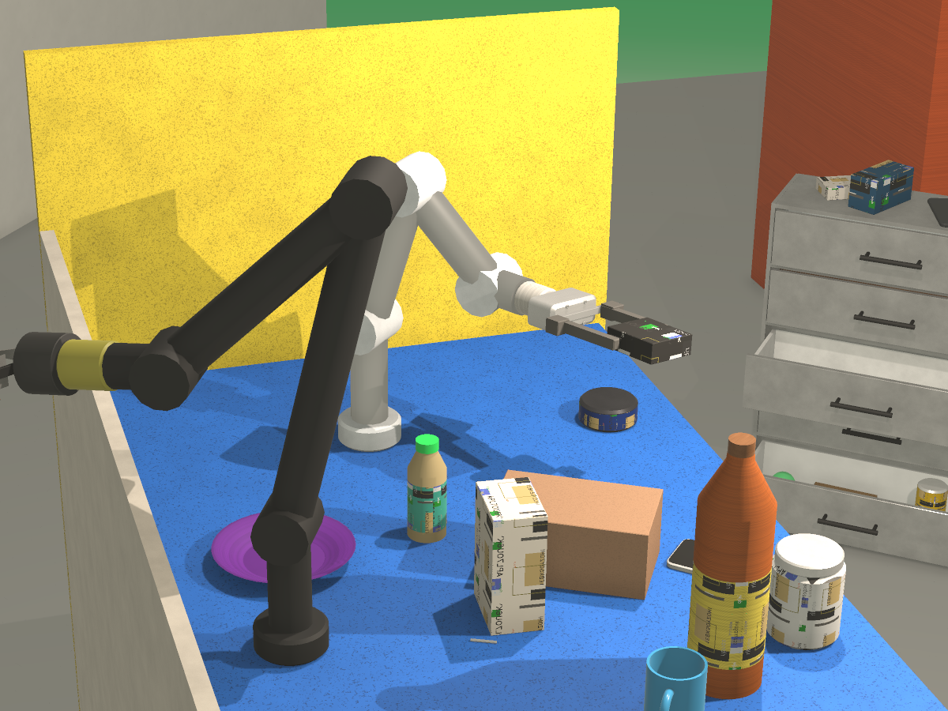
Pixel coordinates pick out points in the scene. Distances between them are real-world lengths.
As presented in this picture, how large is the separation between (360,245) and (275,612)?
1.577 feet

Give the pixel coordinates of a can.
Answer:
(608, 409)

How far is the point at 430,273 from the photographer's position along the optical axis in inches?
122.20

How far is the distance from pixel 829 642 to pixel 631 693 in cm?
26.0

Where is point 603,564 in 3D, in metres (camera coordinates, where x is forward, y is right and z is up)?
(2.472, 0.160, -0.257)

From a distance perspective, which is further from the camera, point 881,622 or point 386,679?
point 881,622

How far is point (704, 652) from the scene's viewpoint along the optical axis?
227.7cm

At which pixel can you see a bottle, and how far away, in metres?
(426, 492), 2.567 metres

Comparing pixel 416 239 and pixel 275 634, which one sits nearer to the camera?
pixel 275 634

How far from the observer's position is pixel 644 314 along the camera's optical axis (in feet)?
17.977

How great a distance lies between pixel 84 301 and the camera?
294.9cm

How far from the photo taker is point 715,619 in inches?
88.65

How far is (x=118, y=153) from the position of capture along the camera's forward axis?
287.3 centimetres

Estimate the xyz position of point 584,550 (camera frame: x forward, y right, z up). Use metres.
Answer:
(2.471, 0.135, -0.239)

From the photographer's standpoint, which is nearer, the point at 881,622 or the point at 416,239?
the point at 416,239

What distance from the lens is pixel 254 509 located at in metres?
2.673

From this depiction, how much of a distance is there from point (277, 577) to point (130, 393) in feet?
2.479

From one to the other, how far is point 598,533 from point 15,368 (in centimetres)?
72.7

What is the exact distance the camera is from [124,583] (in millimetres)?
2323
